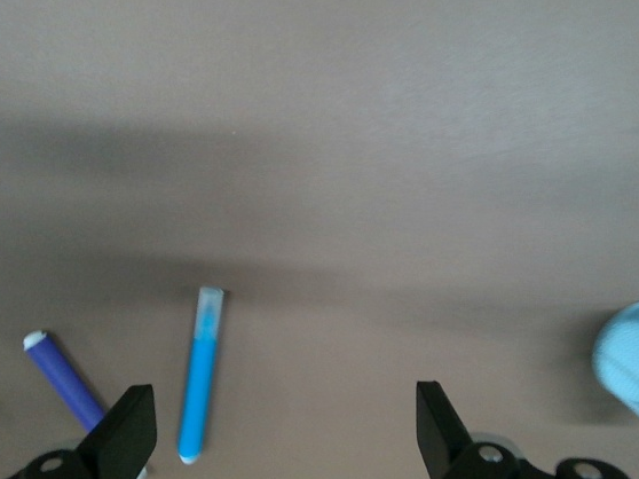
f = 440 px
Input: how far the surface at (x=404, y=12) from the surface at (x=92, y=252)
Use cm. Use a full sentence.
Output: The actual distance between the surface at (x=404, y=12) and the surface at (x=92, y=252) is close to 25.3 cm.
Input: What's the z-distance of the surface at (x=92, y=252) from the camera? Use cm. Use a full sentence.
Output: The surface at (x=92, y=252) lies at roughly 29.4 cm from the camera.
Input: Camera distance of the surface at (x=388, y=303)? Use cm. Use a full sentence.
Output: Looking through the camera, the surface at (x=388, y=303) is about 30.8 cm away.
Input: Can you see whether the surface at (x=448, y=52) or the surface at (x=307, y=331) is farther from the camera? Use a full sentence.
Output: Of the surface at (x=448, y=52) and the surface at (x=307, y=331), the one sitting further away is the surface at (x=307, y=331).
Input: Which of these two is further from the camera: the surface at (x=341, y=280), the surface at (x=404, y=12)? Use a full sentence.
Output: Between the surface at (x=341, y=280) and the surface at (x=404, y=12), the object deeper in the scene is the surface at (x=341, y=280).
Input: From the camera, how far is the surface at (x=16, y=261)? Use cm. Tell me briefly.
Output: The camera depth at the surface at (x=16, y=261) is 29.4 cm.
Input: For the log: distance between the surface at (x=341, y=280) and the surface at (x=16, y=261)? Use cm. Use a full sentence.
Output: The distance from the surface at (x=341, y=280) to the surface at (x=16, y=261) is 22.0 cm.
